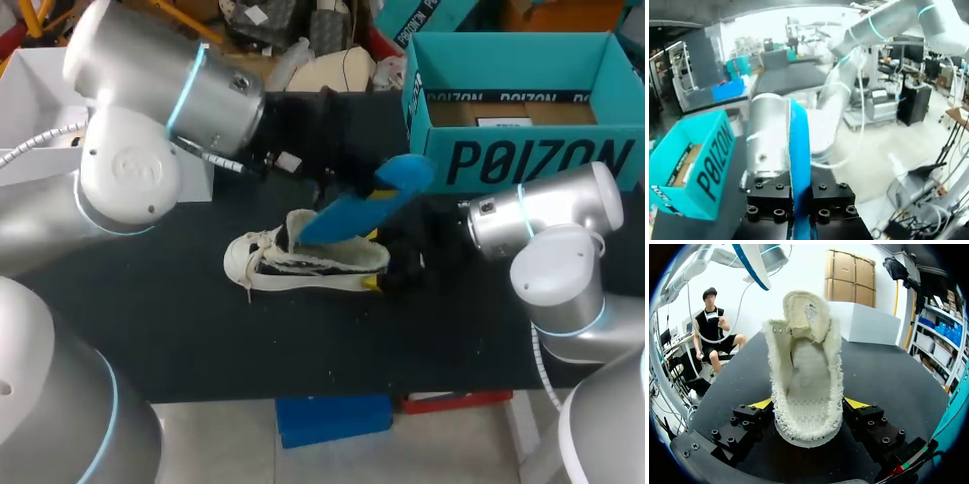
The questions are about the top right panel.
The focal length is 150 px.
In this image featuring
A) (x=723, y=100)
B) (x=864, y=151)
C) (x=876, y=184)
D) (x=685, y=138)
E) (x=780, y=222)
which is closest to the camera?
(x=780, y=222)

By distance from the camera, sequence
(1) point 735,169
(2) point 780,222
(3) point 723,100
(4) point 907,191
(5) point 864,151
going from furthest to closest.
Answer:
1. (5) point 864,151
2. (3) point 723,100
3. (4) point 907,191
4. (1) point 735,169
5. (2) point 780,222

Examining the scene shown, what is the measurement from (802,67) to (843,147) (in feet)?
3.783

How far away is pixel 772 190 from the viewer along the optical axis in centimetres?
7.8

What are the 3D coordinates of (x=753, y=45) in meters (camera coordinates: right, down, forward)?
(-1.801, -2.434, 4.185)

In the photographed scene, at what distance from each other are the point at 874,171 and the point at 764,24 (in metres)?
4.897

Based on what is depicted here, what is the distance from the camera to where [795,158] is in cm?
9.1

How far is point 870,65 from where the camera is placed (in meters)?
1.822

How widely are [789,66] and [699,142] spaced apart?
179.7 centimetres

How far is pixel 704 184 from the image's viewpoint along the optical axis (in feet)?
0.967

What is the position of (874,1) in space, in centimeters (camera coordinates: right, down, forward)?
(220.4, -379.9, 330.5)

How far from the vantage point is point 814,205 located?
0.073 metres

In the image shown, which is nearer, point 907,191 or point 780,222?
point 780,222

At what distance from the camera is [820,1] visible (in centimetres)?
358.0

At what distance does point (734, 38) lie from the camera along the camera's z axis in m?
3.920

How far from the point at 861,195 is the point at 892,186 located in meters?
0.290

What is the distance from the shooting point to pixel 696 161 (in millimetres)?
290

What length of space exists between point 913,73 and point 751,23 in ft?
15.347

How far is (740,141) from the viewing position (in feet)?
2.019

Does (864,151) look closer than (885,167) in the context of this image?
No

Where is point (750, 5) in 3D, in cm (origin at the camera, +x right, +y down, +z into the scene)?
(-177.9, -363.4, 340.8)

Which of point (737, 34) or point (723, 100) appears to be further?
point (737, 34)

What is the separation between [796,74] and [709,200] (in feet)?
4.976
